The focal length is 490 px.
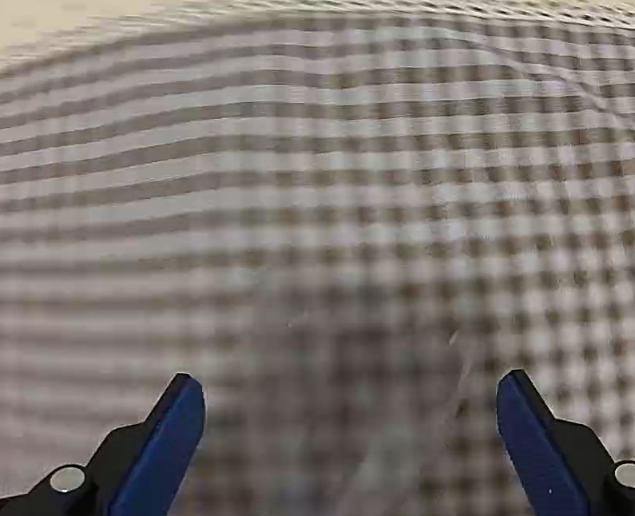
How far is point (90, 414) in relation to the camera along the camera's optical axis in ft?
0.483

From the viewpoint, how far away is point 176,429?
0.315 feet

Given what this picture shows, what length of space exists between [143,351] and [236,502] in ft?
0.188

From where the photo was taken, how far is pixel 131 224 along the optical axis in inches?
6.36

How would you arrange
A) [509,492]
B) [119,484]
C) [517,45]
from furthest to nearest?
[517,45] > [509,492] > [119,484]

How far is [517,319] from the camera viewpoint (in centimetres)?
14.8

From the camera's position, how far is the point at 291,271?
0.508ft

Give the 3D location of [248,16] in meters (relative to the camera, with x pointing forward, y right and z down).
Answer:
(0.180, -0.029, -0.097)

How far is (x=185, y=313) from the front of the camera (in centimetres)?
15.3

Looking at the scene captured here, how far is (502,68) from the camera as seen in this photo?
0.549 ft

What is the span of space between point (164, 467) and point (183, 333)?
2.68 inches

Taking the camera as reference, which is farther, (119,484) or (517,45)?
(517,45)

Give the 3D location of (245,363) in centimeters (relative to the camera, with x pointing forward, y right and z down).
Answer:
(14.9, -2.2, 3.3)

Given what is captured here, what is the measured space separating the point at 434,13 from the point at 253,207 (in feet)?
0.347

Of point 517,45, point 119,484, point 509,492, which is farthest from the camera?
point 517,45

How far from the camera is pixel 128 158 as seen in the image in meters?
0.168

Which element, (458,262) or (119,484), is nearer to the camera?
(119,484)

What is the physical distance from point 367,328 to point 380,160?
5.6 cm

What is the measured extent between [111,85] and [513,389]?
17.7 centimetres

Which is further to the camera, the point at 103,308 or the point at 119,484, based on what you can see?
the point at 103,308

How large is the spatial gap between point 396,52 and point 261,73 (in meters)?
0.051

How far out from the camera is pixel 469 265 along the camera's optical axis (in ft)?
0.499

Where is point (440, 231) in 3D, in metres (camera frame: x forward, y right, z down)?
(0.155, 0.040, -0.009)
